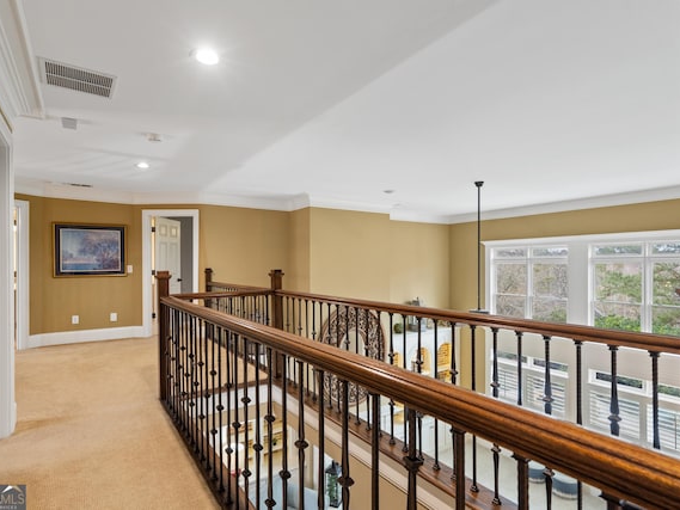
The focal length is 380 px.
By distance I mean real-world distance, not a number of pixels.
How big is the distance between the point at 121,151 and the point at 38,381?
245cm

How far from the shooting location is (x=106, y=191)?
18.9 feet

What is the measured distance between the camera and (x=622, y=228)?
612 cm

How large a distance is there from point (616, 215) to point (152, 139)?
6.77 metres

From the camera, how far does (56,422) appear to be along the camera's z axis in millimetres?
2808

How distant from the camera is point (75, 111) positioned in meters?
2.82

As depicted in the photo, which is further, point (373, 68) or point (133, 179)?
point (133, 179)

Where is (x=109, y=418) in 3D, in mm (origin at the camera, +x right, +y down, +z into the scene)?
(-1775, 1258, 2887)

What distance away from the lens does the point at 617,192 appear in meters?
6.01

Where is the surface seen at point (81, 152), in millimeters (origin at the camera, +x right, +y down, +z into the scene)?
(-2650, -1055, 3845)

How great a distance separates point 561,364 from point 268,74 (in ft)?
24.1

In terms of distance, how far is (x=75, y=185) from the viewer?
5474mm

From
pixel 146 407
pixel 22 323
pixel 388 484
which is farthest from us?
pixel 22 323

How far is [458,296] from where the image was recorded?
887 cm

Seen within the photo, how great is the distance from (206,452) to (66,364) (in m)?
3.21

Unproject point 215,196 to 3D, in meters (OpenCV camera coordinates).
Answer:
(-2.03, -0.96, 6.17)

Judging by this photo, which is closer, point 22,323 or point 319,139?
point 319,139

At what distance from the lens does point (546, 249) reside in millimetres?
7343

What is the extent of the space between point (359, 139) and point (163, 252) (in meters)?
4.44

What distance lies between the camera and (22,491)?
6.30 feet

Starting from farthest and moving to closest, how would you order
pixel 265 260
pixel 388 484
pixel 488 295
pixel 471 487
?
pixel 488 295
pixel 265 260
pixel 388 484
pixel 471 487

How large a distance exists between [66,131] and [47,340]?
354 cm

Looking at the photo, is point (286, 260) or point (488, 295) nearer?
point (286, 260)
